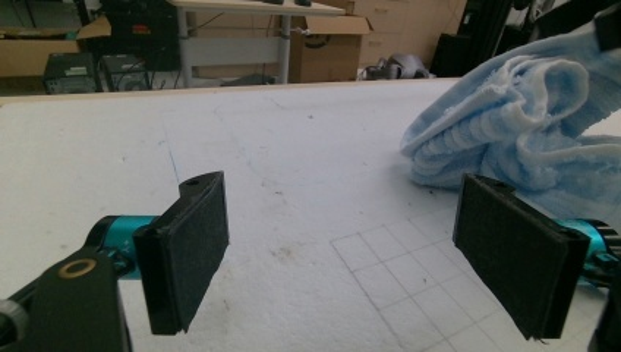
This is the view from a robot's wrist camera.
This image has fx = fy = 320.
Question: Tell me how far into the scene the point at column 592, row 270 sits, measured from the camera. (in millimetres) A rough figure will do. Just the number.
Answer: 63

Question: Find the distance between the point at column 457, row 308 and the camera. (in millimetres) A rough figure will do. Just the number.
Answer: 159

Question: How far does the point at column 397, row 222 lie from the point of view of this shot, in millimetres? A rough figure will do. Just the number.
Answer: 211

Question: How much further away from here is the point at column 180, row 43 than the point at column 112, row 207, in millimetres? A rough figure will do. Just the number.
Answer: 1459

